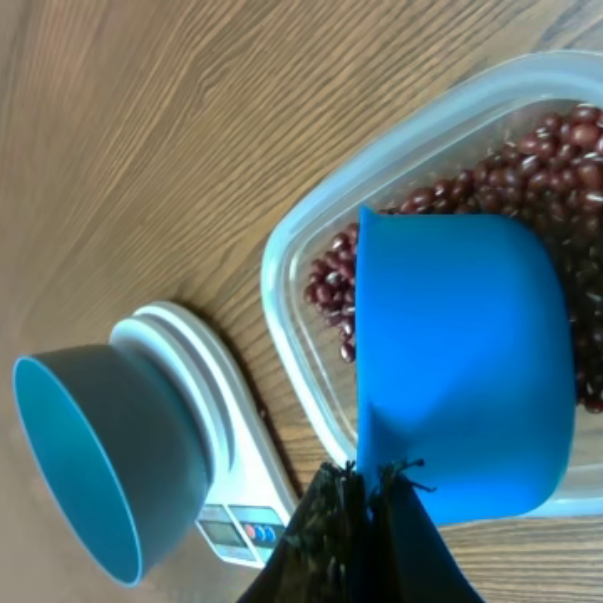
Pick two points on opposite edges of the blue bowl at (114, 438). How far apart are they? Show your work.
Real size ≈ 14.3 cm
Edges: (68, 348), (170, 552)
Apparent size = √((170 − 68)² + (552 − 348)²) = 228 px
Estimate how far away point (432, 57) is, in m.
0.214
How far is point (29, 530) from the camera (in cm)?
96.7
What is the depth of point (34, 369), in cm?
37.6
